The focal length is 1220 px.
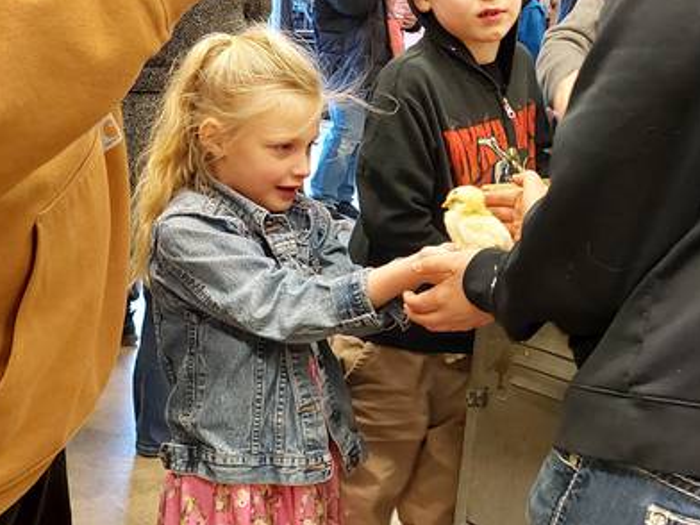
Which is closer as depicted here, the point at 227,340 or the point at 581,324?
the point at 581,324

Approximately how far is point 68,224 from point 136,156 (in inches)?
79.9

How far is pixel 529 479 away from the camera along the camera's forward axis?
1658 mm

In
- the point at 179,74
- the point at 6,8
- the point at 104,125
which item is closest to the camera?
the point at 6,8

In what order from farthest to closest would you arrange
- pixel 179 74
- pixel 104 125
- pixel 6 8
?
pixel 179 74
pixel 104 125
pixel 6 8

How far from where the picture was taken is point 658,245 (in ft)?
3.53

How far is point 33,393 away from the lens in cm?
125

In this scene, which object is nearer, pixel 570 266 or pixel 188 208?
pixel 570 266

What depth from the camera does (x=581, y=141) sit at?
1.07 meters

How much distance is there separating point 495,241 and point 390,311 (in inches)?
6.6

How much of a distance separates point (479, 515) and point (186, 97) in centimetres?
73

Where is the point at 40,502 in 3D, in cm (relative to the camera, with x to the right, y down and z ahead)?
(-42, 33, 166)

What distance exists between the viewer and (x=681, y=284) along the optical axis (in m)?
1.07

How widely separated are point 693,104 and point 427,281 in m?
0.60

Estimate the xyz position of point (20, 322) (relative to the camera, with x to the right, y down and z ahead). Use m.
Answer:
(-0.32, 0.06, 1.19)

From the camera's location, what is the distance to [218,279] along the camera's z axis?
1639 millimetres

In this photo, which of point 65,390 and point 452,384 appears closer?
point 65,390

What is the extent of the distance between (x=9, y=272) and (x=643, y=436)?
611 millimetres

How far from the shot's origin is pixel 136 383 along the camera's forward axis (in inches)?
131

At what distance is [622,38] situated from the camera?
103 centimetres

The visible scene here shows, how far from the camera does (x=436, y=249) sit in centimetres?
153

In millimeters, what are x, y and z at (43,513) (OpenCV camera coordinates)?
(-427, 350, 1692)

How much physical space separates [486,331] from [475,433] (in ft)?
0.51
